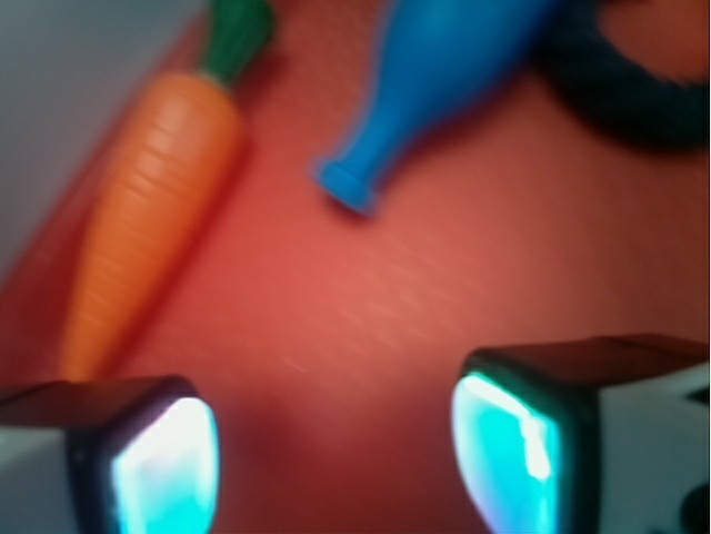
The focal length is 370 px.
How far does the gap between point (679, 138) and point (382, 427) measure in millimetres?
102

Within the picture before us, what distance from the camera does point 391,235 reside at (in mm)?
95

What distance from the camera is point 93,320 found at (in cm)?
9.4

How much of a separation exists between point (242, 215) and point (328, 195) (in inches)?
0.99

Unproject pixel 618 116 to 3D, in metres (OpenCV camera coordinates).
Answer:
(0.069, -0.038, 0.084)

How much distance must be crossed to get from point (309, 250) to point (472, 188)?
0.046m

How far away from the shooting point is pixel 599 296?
3.28 inches

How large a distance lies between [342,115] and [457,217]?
45 mm

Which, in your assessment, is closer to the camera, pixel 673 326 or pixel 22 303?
pixel 673 326

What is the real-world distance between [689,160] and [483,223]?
0.191ft

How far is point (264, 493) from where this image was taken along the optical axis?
0.281 feet

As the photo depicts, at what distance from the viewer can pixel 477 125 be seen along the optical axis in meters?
0.098

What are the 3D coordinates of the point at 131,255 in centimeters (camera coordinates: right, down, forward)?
(-5.4, -0.5, 9.4)

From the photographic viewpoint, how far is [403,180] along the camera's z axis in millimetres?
98

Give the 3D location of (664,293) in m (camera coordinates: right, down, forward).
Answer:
(0.078, 0.005, 0.080)

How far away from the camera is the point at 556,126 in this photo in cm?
9.4

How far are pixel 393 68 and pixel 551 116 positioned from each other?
0.047 m

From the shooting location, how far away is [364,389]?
88mm

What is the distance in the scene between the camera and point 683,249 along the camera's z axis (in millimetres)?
82
